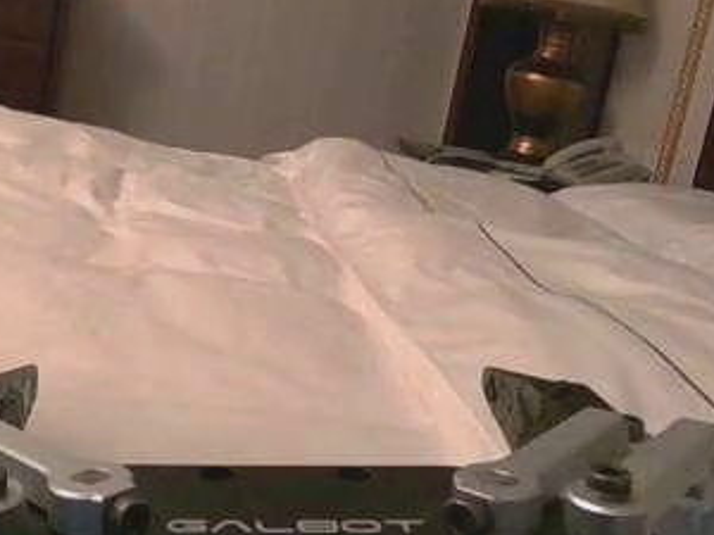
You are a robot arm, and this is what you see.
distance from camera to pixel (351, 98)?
13ft.

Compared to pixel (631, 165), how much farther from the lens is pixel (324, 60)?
5ft.

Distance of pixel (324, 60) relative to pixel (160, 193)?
9ft.

